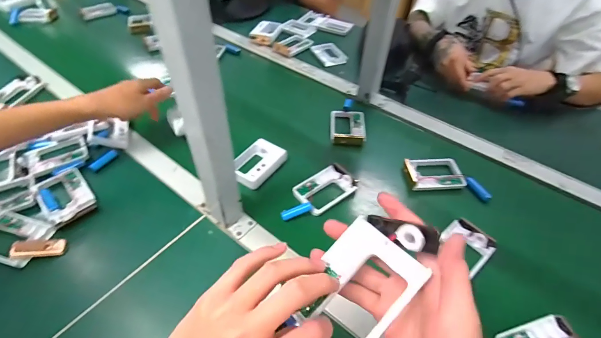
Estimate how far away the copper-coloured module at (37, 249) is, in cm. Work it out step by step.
Endpoints: (9, 249), (66, 247)
Real size ≈ 8.3 cm
Size in pixels = √((66 − 9)² + (249 − 247)²) = 57 px
Focal length ≈ 330 px
Distance from the camera = focal length × real size ÷ size in pixels = 330 × 8.3 ÷ 57 = 48.1 cm
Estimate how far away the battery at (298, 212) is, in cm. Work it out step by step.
Endpoints: (281, 217), (311, 205)
Real size ≈ 5.3 cm
Size in pixels = √((311 − 281)² + (217 − 205)²) = 32 px
Distance from the camera = focal length × real size ÷ size in pixels = 330 × 5.3 ÷ 32 = 54.7 cm
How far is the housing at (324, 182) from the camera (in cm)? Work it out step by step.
Endpoints: (301, 203), (348, 172)
Real size ≈ 9.8 cm
Size in pixels = √((348 − 301)² + (203 − 172)²) = 56 px
Distance from the camera = focal length × real size ÷ size in pixels = 330 × 9.8 ÷ 56 = 57.8 cm
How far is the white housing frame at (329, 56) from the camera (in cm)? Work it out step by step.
Endpoints: (310, 48), (348, 59)
Real size ≈ 10.9 cm
Size in pixels = √((348 − 310)² + (59 − 48)²) = 40 px
Distance from the camera = focal length × real size ÷ size in pixels = 330 × 10.9 ÷ 40 = 89.9 cm
